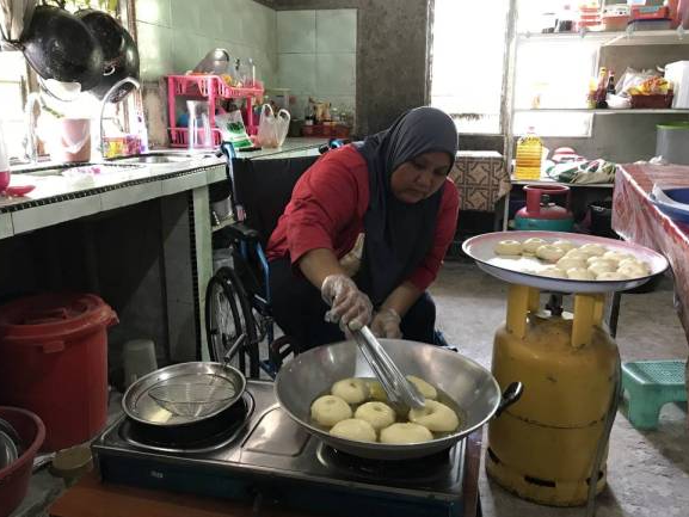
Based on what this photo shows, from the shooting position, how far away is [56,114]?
2.40m

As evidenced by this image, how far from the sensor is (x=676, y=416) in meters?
2.08

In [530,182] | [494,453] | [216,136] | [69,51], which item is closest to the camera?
[494,453]

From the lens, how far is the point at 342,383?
1.06 m

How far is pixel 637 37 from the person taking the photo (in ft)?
12.1

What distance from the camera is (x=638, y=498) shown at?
164cm

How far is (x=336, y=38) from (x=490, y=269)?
135 inches

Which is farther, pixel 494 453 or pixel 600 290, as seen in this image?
pixel 494 453

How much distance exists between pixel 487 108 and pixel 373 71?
91 cm

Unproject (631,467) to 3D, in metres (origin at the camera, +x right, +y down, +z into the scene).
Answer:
(0.90, 0.66, 1.78)

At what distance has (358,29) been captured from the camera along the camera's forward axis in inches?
166

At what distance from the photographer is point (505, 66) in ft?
13.5

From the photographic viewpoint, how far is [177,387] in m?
1.11

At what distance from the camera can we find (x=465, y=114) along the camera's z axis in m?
4.32

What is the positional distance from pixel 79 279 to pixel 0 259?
31 cm

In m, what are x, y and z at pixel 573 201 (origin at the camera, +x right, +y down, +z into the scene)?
(1.71, -0.43, 4.21)

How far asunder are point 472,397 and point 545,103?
11.6 feet

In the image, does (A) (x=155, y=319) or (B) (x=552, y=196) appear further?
(B) (x=552, y=196)

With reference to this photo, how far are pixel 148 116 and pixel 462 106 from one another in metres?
2.42

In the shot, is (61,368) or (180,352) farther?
(180,352)

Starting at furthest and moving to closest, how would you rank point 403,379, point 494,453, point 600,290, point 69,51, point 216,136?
point 216,136 → point 69,51 → point 494,453 → point 600,290 → point 403,379

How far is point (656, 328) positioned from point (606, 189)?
1.44 metres

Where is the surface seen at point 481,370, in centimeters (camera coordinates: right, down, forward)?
(25, 21, 104)
